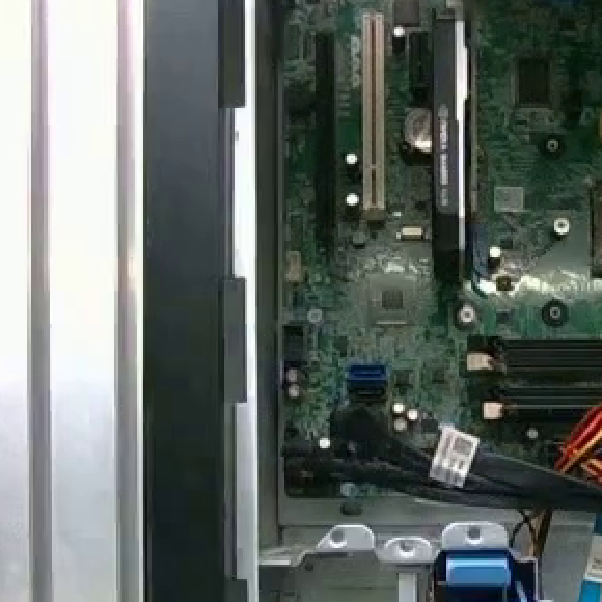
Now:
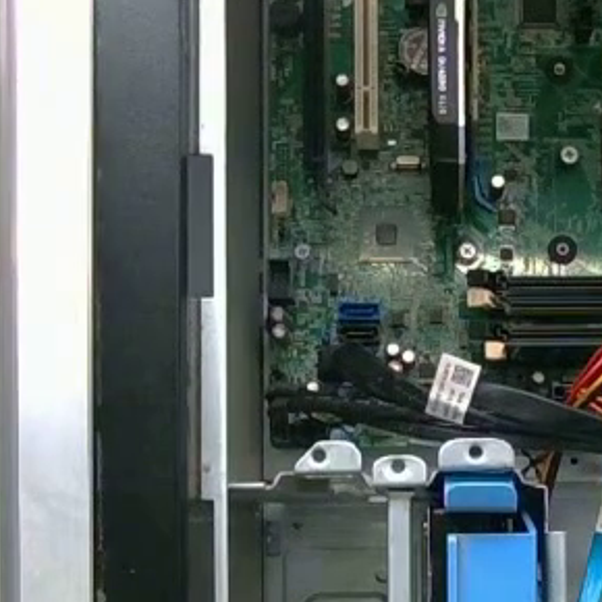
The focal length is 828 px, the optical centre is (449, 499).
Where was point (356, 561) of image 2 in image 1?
[363, 600]
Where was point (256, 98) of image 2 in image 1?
[272, 175]
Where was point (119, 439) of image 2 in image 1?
[166, 529]
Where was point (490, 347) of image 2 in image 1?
[489, 408]
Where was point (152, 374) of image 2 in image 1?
[194, 473]
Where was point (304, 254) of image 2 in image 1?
[316, 318]
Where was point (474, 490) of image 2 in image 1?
[473, 570]
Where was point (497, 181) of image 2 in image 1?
[494, 252]
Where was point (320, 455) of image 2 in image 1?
[339, 537]
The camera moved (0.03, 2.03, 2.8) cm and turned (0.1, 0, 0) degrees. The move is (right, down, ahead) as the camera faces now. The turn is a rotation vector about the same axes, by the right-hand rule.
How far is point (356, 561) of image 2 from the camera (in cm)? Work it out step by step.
In image 1: (363, 600)
Lens distortion: small
With the camera's turn undone = (363, 600) rotated by (-0.1, 0, 0) degrees = (363, 601)
Parallax in y = 601 - 561 = 40 px
Pixels from centre = 601 - 499 = 102 px
Depth = (focal length × move down - pixels from centre × move ahead) / parallax = (828 × 2.03 - 102 × 2.8) / 40 = (1680.84 - 285.6) / 40 = 1395.24 / 40 = 34.9 cm
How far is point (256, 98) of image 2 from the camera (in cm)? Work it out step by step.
In image 1: (272, 175)
Lens distortion: small
With the camera's turn undone = (272, 175) rotated by (-0.1, 0, 0) degrees = (272, 177)
Parallax in y = 177 - 98 = 79 px
Pixels from centre = 177 - 499 = -322 px
Depth = (focal length × move down - pixels from centre × move ahead) / parallax = (828 × 2.03 - (-322) × 2.8) / 79 = (1680.84 - (-901.6)) / 79 = 2582.44 / 79 = 32.7 cm
